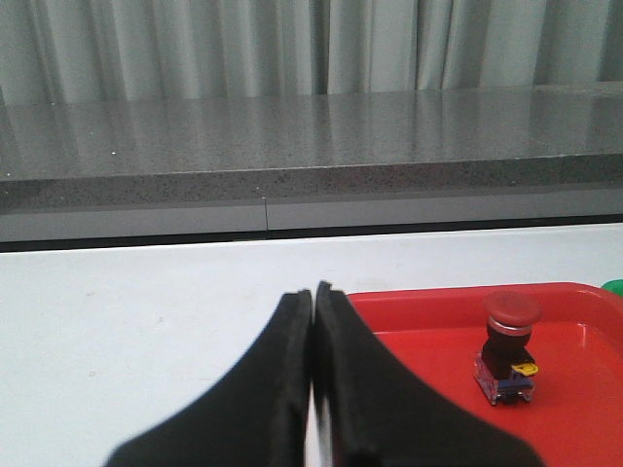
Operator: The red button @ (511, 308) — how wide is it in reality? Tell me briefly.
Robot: I'd estimate 1.4 in.
